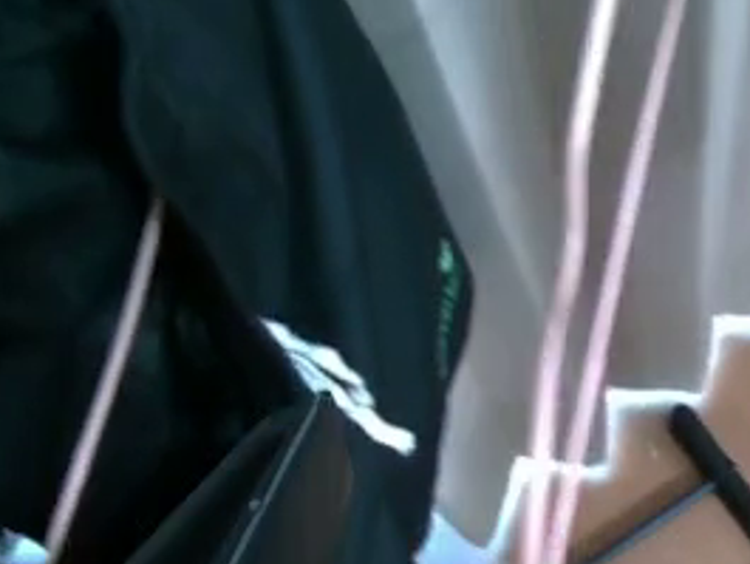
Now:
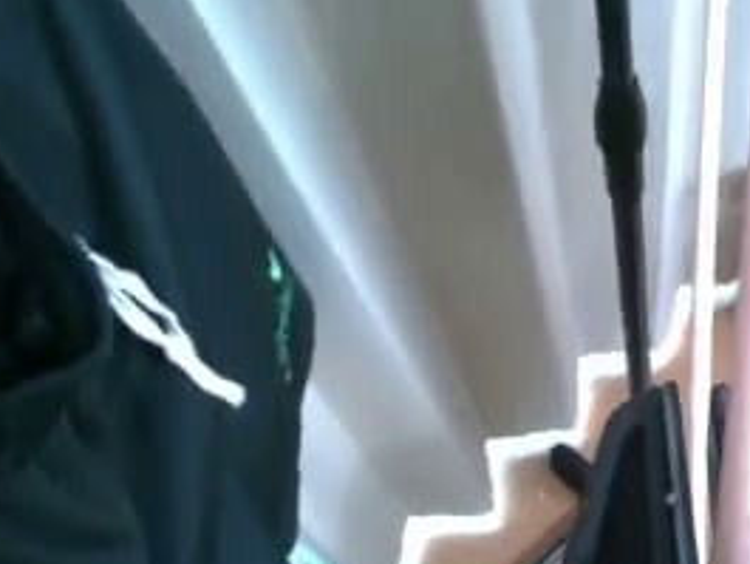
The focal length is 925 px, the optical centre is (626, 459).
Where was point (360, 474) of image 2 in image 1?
[481, 418]
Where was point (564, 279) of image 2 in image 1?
[721, 246]
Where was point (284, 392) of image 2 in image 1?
[437, 388]
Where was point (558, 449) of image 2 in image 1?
[679, 409]
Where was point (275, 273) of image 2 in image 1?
[445, 263]
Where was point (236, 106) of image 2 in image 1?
[436, 96]
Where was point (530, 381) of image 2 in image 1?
[665, 340]
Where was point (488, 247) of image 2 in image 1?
[655, 222]
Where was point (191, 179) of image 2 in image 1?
[384, 190]
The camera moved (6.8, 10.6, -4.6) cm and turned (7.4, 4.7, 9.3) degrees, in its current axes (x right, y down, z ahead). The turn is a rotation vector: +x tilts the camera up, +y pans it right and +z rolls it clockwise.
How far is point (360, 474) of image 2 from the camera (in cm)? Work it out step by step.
Same point in image 1: (481, 418)
Lens distortion: small
Without the rotation = (481, 418) rotated by (-7.4, -4.7, -9.3) degrees = (406, 568)
Shift in y = 568 − 474 = 94 px
Pixels from centre = 568 − 459 = 109 px
Depth = (focal length × move down − pixels from centre × move ahead) / shift = (925 × 10.6 − 109 × (-4.6)) / 94 = (9805 − (-501.4)) / 94 = 10306.4 / 94 = 109.6 cm
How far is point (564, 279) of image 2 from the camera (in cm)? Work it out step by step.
Same point in image 1: (721, 246)
Lens distortion: small
Without the rotation = (721, 246) rotated by (-7.4, -4.7, -9.3) degrees = (619, 363)
Shift in y = 363 − 279 = 84 px
Pixels from centre = 363 − 459 = -96 px
Depth = (focal length × move down − pixels from centre × move ahead) / shift = (925 × 10.6 − (-96) × (-4.6)) / 84 = (9805 − 441.6) / 84 = 9363.4 / 84 = 111.5 cm
